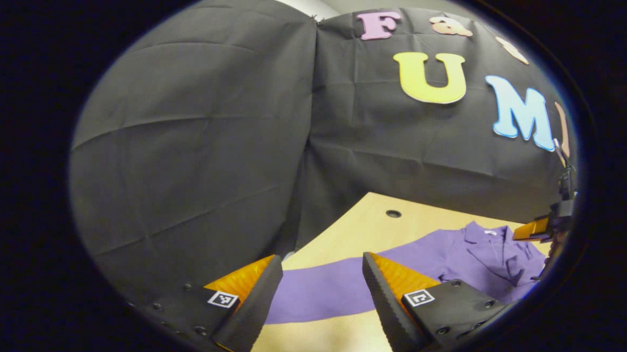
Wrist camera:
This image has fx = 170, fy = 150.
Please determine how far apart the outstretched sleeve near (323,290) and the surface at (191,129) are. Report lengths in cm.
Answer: 69 cm
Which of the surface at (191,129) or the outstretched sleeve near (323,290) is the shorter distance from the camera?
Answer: the outstretched sleeve near (323,290)
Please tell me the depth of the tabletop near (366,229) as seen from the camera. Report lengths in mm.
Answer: 445 mm
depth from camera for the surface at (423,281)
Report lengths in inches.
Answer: 3 in
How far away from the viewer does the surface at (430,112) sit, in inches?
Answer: 22 in
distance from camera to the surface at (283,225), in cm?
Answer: 104 cm
